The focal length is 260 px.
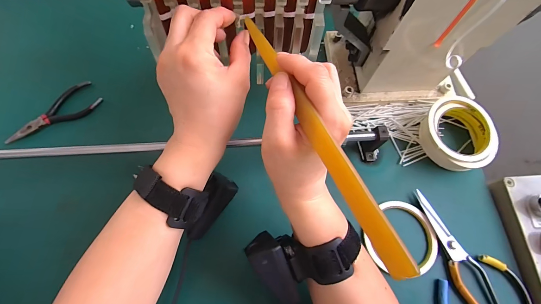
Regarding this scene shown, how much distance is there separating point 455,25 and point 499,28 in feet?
0.185

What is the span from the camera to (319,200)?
21.7 cm

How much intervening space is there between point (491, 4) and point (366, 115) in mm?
178

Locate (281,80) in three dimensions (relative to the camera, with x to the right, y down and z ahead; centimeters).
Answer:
(0.8, -5.1, 18.7)

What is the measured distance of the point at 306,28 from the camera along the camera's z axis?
25.8cm

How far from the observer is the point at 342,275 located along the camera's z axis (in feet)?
0.728

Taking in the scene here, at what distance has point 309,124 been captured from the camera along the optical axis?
17.9 centimetres

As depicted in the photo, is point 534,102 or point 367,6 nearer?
point 367,6

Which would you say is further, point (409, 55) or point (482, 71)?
point (482, 71)

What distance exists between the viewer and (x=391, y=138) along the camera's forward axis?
1.233 feet

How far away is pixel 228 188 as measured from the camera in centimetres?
28.2

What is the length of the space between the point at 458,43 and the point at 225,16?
25.7 cm

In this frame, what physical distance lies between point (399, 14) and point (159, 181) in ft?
0.901

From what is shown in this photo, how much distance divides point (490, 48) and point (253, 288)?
1.376 metres

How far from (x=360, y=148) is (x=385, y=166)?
41mm

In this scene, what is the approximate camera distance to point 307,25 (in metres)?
0.254

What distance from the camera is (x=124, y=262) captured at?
0.202 metres

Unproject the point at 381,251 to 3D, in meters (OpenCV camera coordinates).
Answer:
(0.060, 0.054, 0.142)

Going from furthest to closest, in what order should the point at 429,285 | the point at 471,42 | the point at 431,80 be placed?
the point at 431,80 → the point at 429,285 → the point at 471,42

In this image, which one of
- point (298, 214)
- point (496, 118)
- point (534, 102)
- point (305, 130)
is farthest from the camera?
point (496, 118)

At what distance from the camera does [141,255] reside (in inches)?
8.16

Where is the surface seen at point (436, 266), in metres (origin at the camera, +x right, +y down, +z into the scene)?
(0.209, 0.145, 0.330)
